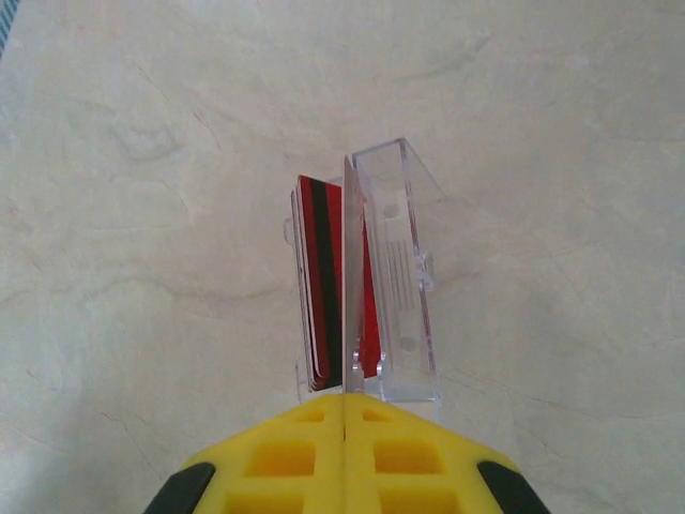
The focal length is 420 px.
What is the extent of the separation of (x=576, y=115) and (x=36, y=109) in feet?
1.65

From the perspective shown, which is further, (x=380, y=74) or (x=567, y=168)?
(x=380, y=74)

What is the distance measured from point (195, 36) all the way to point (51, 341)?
306 millimetres

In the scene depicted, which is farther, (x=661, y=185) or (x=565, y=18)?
(x=565, y=18)

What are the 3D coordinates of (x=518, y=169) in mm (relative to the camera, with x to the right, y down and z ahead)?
(103, -51, 238)

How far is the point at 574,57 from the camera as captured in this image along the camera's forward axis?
0.23 m

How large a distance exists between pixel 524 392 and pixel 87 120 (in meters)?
0.44

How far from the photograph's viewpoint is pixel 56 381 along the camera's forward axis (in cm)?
38.3

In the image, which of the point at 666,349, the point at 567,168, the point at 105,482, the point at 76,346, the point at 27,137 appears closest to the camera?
the point at 666,349

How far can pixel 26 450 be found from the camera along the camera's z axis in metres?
0.39

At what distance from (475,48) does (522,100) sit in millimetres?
46

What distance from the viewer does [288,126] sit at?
30.7cm

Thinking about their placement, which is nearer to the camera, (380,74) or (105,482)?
(380,74)

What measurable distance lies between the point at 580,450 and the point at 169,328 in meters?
0.29

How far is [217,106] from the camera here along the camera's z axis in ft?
1.11

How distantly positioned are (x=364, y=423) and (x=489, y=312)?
0.18m

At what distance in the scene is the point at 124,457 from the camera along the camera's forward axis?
1.109 feet

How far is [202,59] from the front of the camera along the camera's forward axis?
0.35 m

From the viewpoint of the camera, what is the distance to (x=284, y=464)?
0.235ft

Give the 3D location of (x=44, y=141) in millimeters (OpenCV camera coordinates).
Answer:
(-302, -120, 430)

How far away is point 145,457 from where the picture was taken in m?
0.33

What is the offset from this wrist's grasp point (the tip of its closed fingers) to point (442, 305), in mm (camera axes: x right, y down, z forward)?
(60, -7, 155)

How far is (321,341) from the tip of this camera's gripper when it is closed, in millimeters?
82

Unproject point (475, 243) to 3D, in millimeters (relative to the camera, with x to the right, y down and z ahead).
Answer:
(80, -9, 244)

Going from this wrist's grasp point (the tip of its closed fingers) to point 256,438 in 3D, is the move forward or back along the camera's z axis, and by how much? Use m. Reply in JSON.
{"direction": "back", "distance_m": 0.022}

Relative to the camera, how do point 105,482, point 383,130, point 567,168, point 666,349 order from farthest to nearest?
point 105,482 → point 383,130 → point 567,168 → point 666,349

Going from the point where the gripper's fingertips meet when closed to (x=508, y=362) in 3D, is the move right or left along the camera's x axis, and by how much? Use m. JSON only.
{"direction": "right", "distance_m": 0.093}
